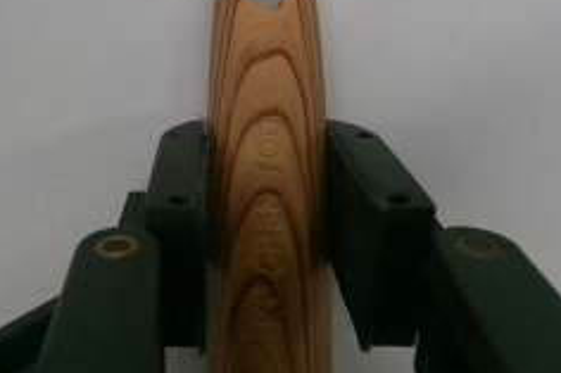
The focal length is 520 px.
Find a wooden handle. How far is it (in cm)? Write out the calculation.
Location: (269, 283)
Opposite edges: (215, 154), (322, 154)
Size in pixels = 322 − 215 = 107 px
Actual size ≈ 1.8 cm
Distance = focal length × actual size / size in pixels = 520 × 1.8 / 107 = 8.7 cm
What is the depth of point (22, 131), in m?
0.110
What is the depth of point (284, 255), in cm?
8.4
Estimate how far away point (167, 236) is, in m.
0.073
